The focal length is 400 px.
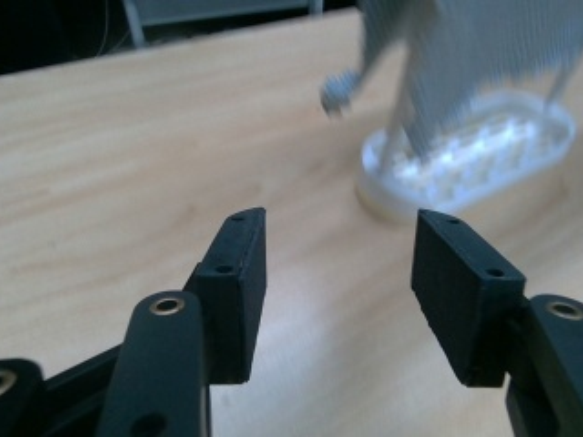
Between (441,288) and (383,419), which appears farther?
(383,419)

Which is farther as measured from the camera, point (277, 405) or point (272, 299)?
point (272, 299)

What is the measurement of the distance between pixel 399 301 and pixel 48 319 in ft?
0.55

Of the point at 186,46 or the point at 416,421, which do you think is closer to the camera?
the point at 416,421

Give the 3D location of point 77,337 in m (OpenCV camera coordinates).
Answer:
(-0.097, 0.054, 0.181)

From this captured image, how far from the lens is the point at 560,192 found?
0.838ft

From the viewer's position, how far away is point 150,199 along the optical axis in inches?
9.67

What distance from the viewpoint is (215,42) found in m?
0.41

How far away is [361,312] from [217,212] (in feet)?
0.34

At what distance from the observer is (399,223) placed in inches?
9.02

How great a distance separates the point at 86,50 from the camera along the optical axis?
66.06 inches

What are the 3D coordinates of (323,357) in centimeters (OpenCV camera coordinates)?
(1.4, 6.2, 17.6)

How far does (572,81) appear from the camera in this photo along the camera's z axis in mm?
366

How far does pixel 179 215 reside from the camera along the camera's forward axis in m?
0.24

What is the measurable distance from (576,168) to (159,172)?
29.0cm

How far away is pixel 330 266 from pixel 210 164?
0.376 ft

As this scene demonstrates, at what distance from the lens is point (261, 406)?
0.16 metres

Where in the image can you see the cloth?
(500,46)
